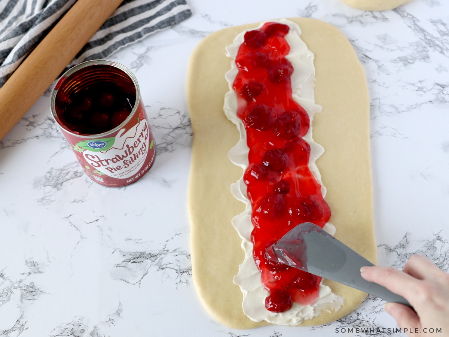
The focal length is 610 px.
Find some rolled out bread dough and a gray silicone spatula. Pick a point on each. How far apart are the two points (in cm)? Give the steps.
Rolled out bread dough: pixel (222, 173), depth ≈ 71.6 cm
Gray silicone spatula: pixel (326, 258), depth ≈ 61.1 cm
Difference across the image ≈ 13.4 cm
Depth difference = 71.6 - 61.1 = 10.5 cm
Distance = sqrt(difference across the image^2 + depth difference^2) = sqrt(13.4^2 + 10.5^2) = 17.0 cm
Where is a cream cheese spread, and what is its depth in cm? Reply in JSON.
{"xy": [239, 187], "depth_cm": 70.4}
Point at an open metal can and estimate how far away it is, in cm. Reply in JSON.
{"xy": [104, 121], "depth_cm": 66.1}
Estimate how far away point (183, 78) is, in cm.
79.6
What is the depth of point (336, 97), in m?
0.753
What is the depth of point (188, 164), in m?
0.744
